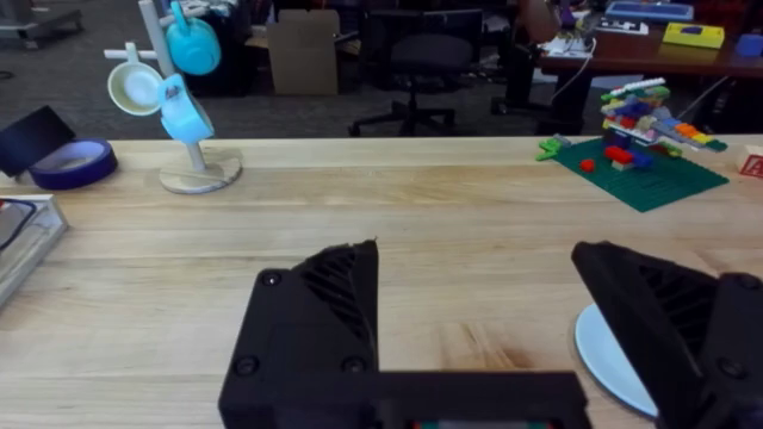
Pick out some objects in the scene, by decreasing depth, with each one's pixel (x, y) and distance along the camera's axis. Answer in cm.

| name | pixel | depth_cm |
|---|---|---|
| cardboard box | [302, 48] | 286.9 |
| black office chair | [416, 55] | 201.6 |
| yellow box | [707, 36] | 141.4 |
| colorful lego model | [638, 160] | 56.6 |
| colorful lego model | [750, 160] | 56.3 |
| green lego baseplate | [668, 180] | 55.8 |
| black tape roll | [28, 141] | 54.2 |
| blue tape roll | [53, 173] | 53.4 |
| blue cup | [183, 118] | 47.8 |
| white tray | [48, 224] | 46.8 |
| blue cup | [193, 45] | 46.4 |
| light blue plate | [599, 349] | 34.6 |

